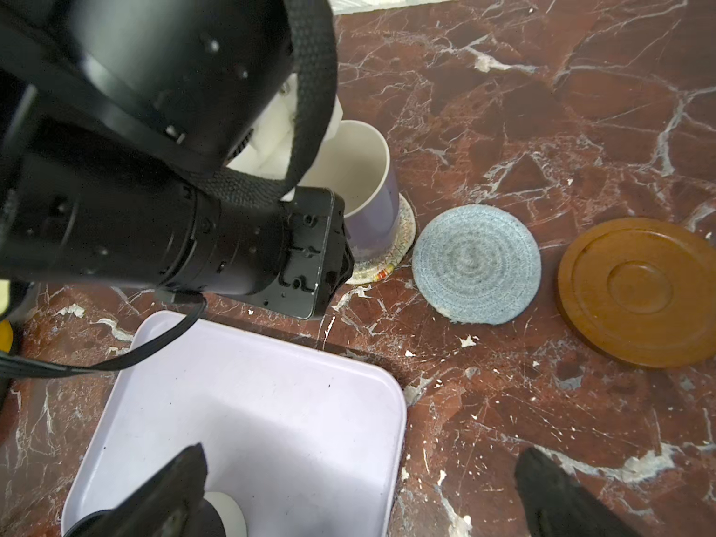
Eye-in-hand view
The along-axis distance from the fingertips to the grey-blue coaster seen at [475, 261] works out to 195 mm.
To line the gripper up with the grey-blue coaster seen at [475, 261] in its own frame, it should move 103 mm right and 21 mm down.
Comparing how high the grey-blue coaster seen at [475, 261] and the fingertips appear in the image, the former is higher.
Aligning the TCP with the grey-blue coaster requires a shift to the right.
